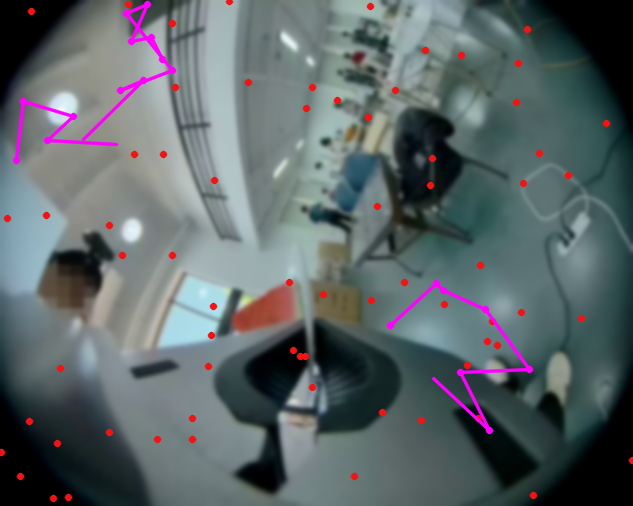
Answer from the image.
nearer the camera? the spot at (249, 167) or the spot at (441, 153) The spot at (441, 153), it seems.
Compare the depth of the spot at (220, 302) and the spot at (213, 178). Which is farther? The spot at (220, 302) is further.
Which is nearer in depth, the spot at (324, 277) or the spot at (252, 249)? The nearer one is the spot at (324, 277).
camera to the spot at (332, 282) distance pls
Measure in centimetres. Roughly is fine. 352 centimetres.
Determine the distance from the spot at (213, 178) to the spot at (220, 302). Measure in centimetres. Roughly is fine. That's roughly 311 centimetres.
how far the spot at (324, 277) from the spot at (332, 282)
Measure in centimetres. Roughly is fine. ~23 centimetres
